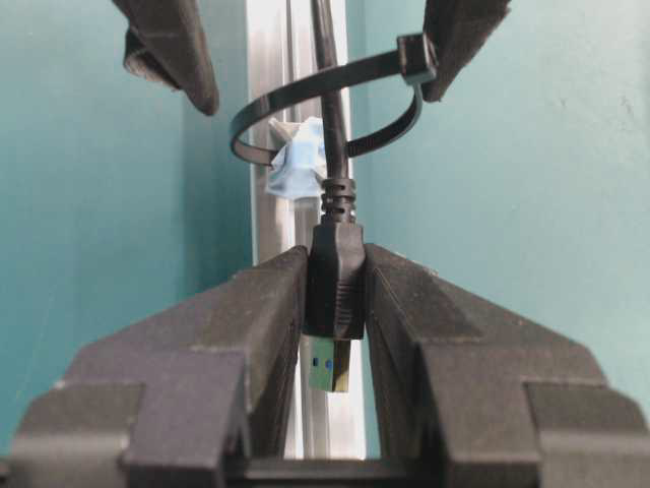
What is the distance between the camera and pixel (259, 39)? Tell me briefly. 0.197 m from the camera.
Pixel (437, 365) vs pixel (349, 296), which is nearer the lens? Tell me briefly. Pixel (437, 365) is the nearer one.
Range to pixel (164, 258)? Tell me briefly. About 0.208 m.
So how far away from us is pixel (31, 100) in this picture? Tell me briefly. I'd say 0.209 m.
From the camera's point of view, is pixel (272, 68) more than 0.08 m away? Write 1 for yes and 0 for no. 1
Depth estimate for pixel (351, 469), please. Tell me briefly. 0.069 m or so.
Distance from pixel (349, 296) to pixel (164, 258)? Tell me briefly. Around 0.079 m.
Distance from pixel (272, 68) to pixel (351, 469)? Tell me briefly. That's roughly 0.148 m.
